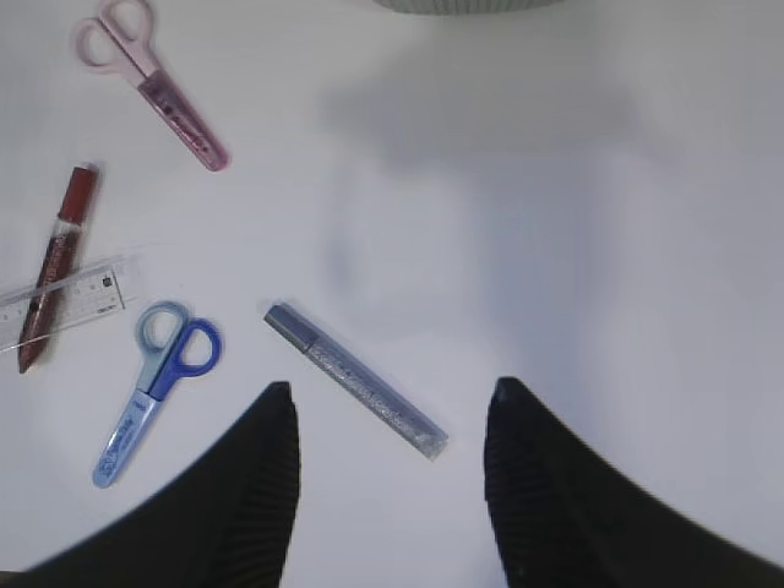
Seen from the wrist camera, should the robot steer its gripper right or left to retreat from the pink scissors at (135, 61)? Answer: right
Gripper shoves the pink scissors at (135, 61) sideways, camera view: which way does it go, right or left? Answer: left
In a NumPy image array indexed as img[row, col] with row 0 at the top, is the row index of the blue scissors at (164, 368) larger than that of the pink scissors at (135, 61)? Answer: yes
